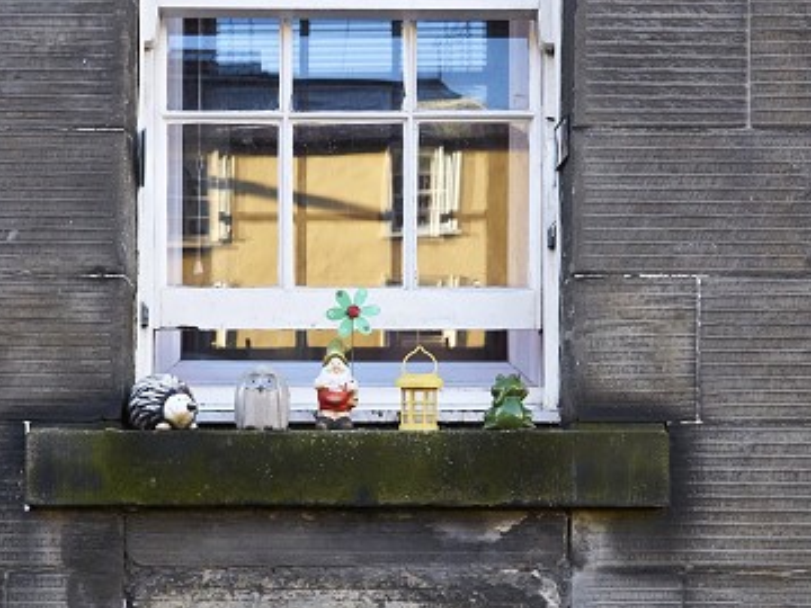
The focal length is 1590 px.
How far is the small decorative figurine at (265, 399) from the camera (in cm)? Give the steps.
Opposite edges: (261, 368), (261, 430)
True size ≈ 20.0 cm
Size in pixels = 430 - 368 = 62 px
Distance from the camera = focal length * true size / size in pixels = 1590 * 20.0 / 62 = 512.9 cm
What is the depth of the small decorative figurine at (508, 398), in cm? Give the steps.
Opposite edges: (508, 373), (508, 430)
True size ≈ 18.3 cm
Size in pixels = 430 - 373 = 57 px
Distance from the camera = focal length * true size / size in pixels = 1590 * 18.3 / 57 = 510.5 cm
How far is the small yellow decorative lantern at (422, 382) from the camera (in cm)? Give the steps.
Opposite edges: (420, 344), (420, 432)
True size ≈ 29.0 cm
Size in pixels = 432 - 344 = 88 px
Distance from the camera = focal length * true size / size in pixels = 1590 * 29.0 / 88 = 524.0 cm
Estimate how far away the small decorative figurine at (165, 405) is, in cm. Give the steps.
Opposite edges: (124, 405), (198, 405)
True size ≈ 23.9 cm
Size in pixels = 198 - 124 = 74 px
Distance from the camera = focal length * true size / size in pixels = 1590 * 23.9 / 74 = 513.5 cm
